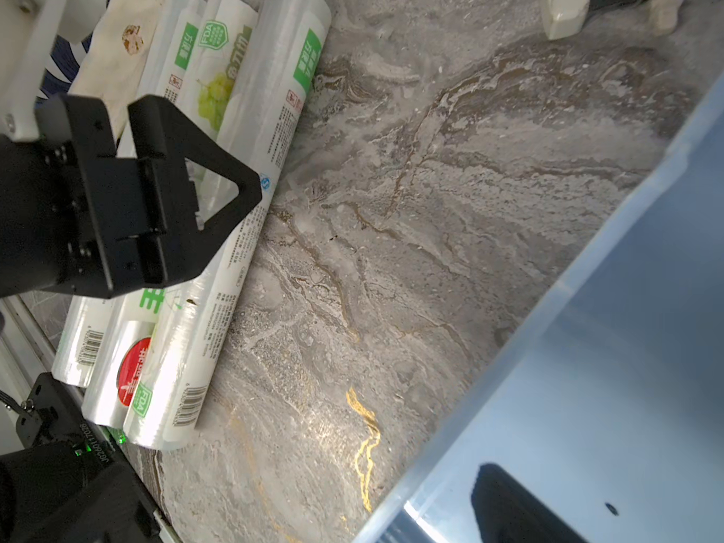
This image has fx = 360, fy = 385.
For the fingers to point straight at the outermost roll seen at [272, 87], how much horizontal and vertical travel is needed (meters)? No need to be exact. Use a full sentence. 0.03 meters to the left and 0.09 meters up should do it.
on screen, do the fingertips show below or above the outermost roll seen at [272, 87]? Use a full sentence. The fingertips appear below the outermost roll seen at [272, 87] in the 2D image.
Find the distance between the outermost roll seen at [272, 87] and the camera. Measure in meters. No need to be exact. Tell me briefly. Depth: 0.24 meters.
